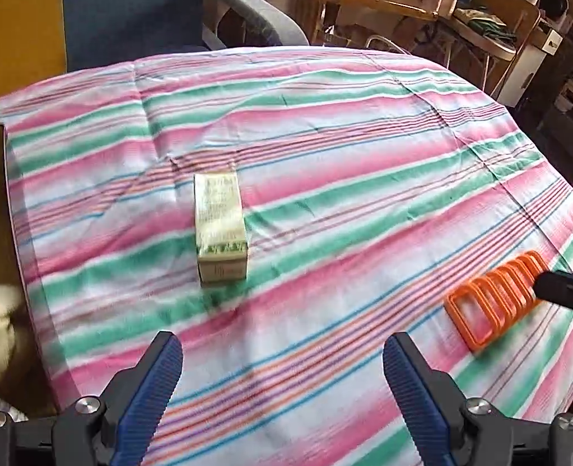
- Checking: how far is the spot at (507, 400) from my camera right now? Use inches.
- The camera is 7.5 in from the spot at (507, 400).
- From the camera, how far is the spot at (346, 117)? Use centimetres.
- 36.1 cm.
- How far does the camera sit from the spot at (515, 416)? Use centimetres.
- Its depth is about 18.3 cm.
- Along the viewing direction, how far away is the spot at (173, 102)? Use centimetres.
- Estimated at 31.7 cm.
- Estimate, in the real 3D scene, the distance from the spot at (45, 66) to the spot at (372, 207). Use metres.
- Close to 0.867 m.
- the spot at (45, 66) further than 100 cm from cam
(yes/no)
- No.
